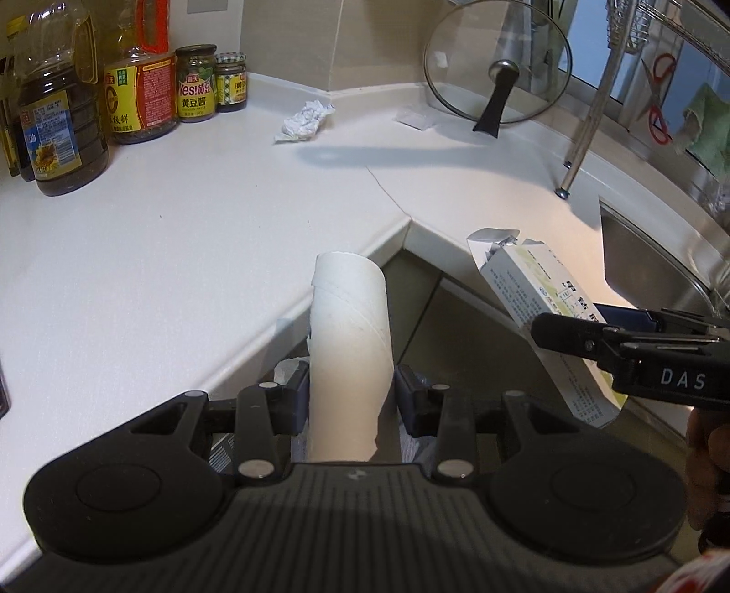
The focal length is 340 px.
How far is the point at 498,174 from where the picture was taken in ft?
1.56

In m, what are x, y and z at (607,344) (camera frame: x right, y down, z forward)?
(0.115, 0.025, 0.122)

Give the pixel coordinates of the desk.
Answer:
[182,238]

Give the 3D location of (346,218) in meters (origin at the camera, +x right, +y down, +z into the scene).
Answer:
(-0.007, -0.065, 0.316)

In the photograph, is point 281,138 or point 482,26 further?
point 482,26

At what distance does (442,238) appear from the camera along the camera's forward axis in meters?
0.32

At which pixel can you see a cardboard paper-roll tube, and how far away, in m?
[348, 345], 0.139 m

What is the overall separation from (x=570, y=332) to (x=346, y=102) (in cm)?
45.7

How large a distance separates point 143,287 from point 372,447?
205mm

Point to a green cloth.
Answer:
[705, 128]

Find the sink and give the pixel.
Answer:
(649,255)

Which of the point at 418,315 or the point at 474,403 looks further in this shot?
the point at 418,315

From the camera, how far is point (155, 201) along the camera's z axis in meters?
0.29

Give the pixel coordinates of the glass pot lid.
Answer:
(497, 59)

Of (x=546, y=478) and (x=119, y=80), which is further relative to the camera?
(x=119, y=80)

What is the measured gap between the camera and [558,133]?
637 millimetres

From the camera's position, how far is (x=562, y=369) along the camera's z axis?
15.3 cm

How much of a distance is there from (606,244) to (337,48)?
0.65 metres

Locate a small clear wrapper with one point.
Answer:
(415, 117)

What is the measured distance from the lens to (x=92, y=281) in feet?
0.70

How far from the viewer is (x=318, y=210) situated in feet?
1.05

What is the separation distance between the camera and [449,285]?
0.38 metres

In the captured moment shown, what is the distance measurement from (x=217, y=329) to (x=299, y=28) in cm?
45.4
